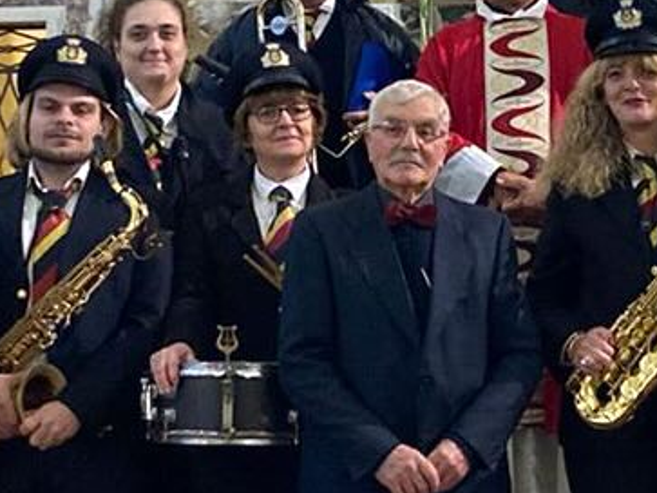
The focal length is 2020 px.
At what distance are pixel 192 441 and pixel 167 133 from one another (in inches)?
40.1

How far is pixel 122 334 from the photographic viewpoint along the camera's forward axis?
4692 millimetres

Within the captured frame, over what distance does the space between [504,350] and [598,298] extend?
25 centimetres

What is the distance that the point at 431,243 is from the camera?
4.41 m

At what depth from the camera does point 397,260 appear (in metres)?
4.36

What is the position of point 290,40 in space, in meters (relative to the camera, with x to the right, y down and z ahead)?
(-0.10, -0.55, 5.40)

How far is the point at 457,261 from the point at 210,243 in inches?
26.3

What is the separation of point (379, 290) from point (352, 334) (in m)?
0.11

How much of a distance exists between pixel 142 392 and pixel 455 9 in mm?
3530

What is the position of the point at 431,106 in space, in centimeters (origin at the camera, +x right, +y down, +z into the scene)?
(22, -30, 437)

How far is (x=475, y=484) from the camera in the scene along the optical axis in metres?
4.30

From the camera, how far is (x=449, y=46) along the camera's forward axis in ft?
17.7

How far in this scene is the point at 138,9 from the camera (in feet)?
17.0

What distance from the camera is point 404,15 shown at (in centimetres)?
769

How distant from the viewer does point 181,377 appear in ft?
14.8

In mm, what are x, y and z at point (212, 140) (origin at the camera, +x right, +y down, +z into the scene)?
(-294, -271, 5227)

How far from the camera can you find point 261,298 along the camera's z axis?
4759mm

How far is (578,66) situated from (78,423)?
5.40ft
